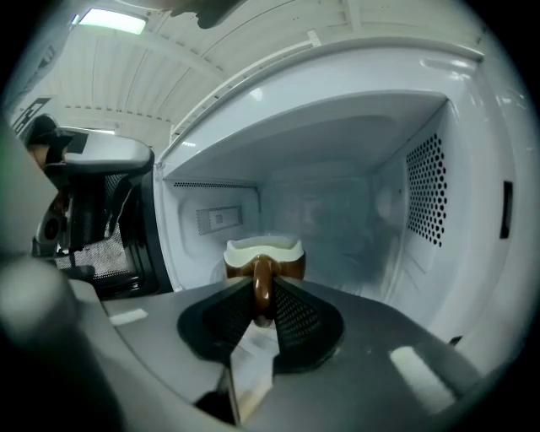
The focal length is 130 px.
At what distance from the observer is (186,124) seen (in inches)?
48.09

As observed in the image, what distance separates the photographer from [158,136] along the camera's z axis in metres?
2.57
